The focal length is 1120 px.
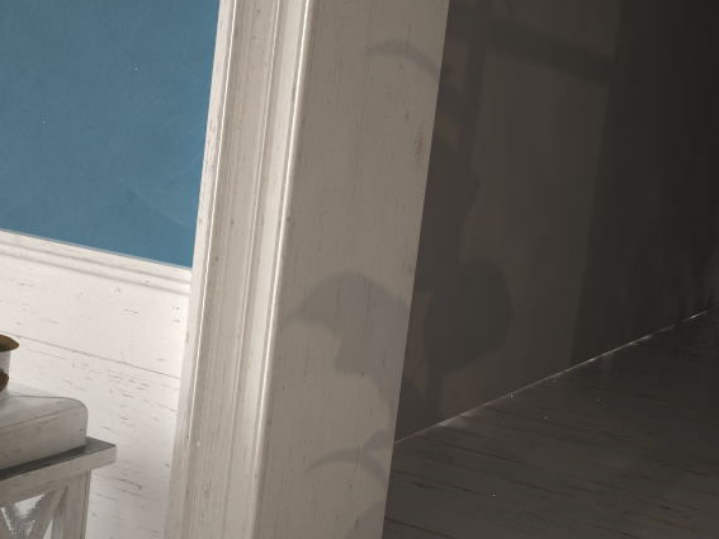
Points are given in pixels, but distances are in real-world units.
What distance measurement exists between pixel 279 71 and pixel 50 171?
472 mm

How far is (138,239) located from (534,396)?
7.43ft

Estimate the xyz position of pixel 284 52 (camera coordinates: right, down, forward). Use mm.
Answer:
(-102, -297, 1541)

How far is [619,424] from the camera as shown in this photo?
3486 millimetres

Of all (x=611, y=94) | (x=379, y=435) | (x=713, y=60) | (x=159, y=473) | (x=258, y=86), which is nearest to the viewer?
(x=258, y=86)

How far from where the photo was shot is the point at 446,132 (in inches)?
117

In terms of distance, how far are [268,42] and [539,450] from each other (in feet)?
6.09

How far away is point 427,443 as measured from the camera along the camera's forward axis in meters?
3.04

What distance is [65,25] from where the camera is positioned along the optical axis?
1771 millimetres

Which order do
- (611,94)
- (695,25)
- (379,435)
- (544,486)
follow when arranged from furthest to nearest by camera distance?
(695,25), (611,94), (544,486), (379,435)

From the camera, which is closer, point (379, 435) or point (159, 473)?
point (159, 473)

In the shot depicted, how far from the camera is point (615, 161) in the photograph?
14.2ft

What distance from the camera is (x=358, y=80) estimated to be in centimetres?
166

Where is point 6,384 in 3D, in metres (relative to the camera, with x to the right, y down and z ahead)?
(-0.49, 0.16, 1.61)

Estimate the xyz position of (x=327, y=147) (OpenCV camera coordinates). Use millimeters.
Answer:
(-45, -175, 1615)

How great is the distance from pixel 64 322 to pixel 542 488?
4.60 ft

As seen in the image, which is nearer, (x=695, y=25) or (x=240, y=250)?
(x=240, y=250)

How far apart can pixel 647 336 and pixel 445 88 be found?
106 inches

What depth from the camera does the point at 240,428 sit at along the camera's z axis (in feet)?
5.30

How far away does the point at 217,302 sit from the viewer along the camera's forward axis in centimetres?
161

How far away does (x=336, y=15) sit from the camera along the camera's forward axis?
158 cm

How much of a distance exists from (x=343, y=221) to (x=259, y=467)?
38 centimetres

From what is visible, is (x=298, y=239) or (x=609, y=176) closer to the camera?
(x=298, y=239)
